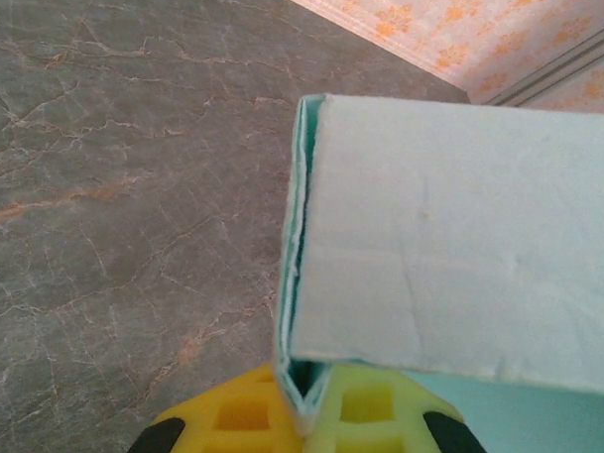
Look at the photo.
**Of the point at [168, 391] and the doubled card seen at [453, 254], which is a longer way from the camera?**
The point at [168, 391]

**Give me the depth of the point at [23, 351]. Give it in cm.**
16.8 cm

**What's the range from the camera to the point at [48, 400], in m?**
0.167 m

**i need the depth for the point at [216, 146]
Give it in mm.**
279 mm

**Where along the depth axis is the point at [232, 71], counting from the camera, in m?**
0.318 m

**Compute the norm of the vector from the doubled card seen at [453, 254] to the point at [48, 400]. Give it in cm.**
18.9 cm

